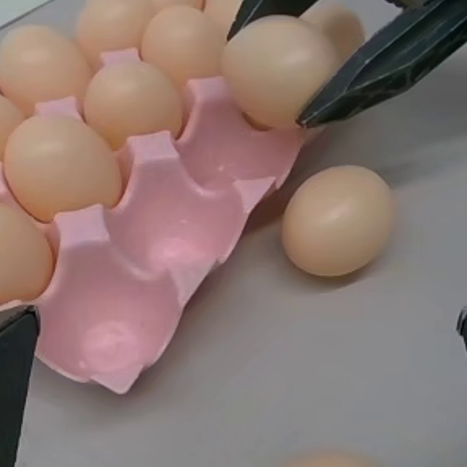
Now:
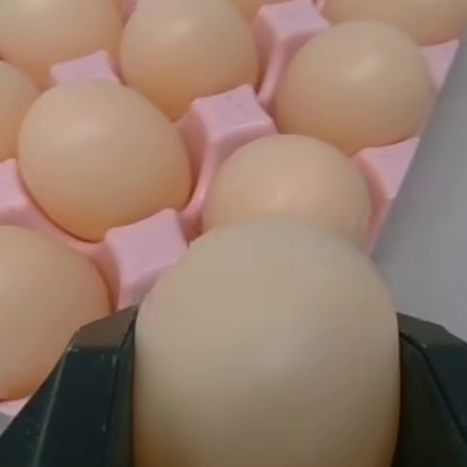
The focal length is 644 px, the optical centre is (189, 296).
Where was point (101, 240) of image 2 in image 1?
[51, 221]
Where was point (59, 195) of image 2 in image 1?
[27, 187]
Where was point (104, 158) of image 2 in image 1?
[60, 166]
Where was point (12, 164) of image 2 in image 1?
out of view
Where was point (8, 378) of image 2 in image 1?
out of view
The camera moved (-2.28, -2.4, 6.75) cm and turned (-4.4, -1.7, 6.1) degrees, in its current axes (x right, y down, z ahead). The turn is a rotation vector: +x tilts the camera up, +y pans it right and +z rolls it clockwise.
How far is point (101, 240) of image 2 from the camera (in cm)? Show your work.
Match in image 1: (51, 221)
Lens distortion: small
Corrected for the turn = (51, 221) rotated by (4.4, 1.7, -6.1) degrees = (60, 185)
Disparity in y = 185 - 240 = -55 px
Pixels from centre = 185 - 296 = -111 px
Depth = (focal length * move down - pixels from centre * move ahead) / disparity = (644 * (-2.4) - (-111) * 6.75) / (-55) = (-1545.6 - (-749.25)) / (-55) = -796.35 / (-55) = 14.5 cm
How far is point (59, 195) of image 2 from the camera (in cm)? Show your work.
Match in image 1: (27, 187)
Lens distortion: small
Corrected for the turn = (27, 187) rotated by (4.4, 1.7, -6.1) degrees = (32, 154)
Disparity in y = 154 - 195 = -41 px
Pixels from centre = 154 - 296 = -142 px
Depth = (focal length * move down - pixels from centre * move ahead) / disparity = (644 * (-2.4) - (-142) * 6.75) / (-41) = (-1545.6 - (-958.5)) / (-41) = -587.1 / (-41) = 14.3 cm
